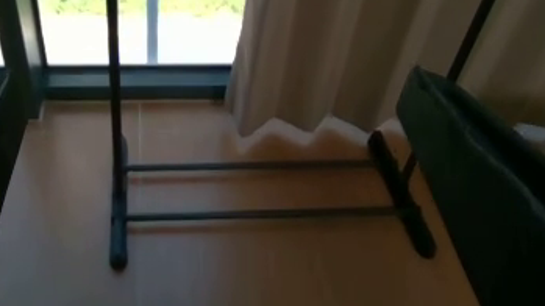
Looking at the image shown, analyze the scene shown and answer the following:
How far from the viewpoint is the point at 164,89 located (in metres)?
1.628

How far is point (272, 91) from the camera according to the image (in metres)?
1.398

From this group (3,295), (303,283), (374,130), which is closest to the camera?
(3,295)

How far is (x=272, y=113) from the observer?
1465 mm

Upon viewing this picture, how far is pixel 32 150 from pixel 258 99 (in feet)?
2.321

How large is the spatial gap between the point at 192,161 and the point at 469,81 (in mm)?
795

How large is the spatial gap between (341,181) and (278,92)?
0.343 m

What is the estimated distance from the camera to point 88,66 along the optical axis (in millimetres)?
1520

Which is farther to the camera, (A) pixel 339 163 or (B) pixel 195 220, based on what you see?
(A) pixel 339 163

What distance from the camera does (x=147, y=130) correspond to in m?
1.612

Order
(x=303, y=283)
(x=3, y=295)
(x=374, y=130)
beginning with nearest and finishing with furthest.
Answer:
1. (x=3, y=295)
2. (x=303, y=283)
3. (x=374, y=130)

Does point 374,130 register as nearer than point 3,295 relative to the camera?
No

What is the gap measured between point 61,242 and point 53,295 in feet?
0.490

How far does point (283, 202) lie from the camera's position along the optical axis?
148.1 cm

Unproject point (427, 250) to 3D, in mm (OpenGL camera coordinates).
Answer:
(375, -240, -1397)

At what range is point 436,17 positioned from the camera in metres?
1.339

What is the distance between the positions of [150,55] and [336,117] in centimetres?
59.6

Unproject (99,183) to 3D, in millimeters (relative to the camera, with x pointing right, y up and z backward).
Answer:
(-496, -90, -1420)

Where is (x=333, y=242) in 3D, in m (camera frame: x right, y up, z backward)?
(0.149, -0.230, -1.404)

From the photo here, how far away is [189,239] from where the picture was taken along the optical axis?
133.3cm

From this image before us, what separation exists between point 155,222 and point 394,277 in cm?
61.2

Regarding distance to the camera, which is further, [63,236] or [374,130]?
[374,130]

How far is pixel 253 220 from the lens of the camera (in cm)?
141.2
